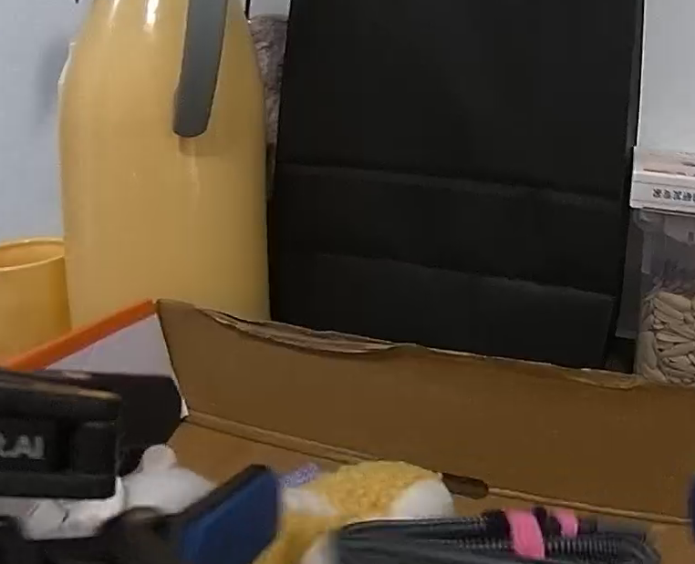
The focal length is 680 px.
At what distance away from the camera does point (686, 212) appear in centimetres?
33.4

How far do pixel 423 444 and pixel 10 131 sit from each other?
0.752 m

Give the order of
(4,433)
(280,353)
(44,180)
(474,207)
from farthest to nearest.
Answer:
(44,180)
(474,207)
(280,353)
(4,433)

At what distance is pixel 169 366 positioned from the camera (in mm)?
366

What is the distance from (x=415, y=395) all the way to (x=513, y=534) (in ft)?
0.495

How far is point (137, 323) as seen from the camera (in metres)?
0.348

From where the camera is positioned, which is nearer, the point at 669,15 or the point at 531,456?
the point at 531,456

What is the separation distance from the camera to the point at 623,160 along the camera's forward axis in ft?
1.243

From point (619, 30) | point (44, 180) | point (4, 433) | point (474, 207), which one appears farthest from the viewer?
point (44, 180)

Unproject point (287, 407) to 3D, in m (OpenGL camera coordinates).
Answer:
(-0.031, -0.063, -0.342)

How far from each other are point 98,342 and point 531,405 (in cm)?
20.9

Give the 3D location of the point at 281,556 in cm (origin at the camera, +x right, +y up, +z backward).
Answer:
(-2.0, -7.4, -17.5)

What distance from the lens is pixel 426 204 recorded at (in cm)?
45.3

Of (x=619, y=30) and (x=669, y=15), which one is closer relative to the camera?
(x=619, y=30)

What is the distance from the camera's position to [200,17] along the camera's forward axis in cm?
32.6

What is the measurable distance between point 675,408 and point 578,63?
22.6 cm

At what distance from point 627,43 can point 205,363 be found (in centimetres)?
30.1

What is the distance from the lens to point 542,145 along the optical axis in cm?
40.5

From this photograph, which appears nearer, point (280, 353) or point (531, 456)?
point (531, 456)

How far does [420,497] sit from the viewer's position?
21.1 cm

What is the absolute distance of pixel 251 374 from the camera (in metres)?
0.346

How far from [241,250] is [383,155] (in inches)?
4.76

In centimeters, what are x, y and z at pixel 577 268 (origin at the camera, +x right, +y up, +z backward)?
(14.4, 0.9, -41.0)
